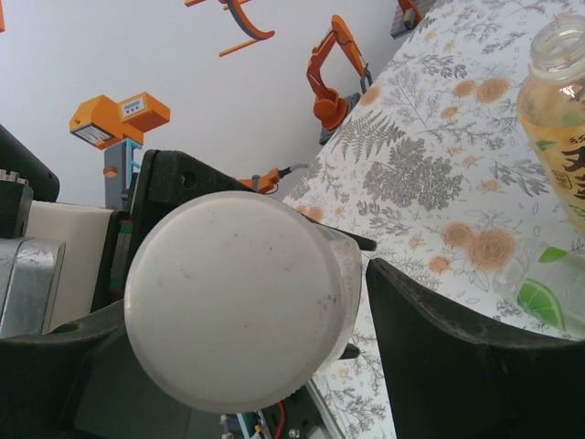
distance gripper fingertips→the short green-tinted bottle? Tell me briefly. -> About 23.0 cm from the short green-tinted bottle.
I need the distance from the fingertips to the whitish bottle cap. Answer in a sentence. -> Distance is 8.6 cm.
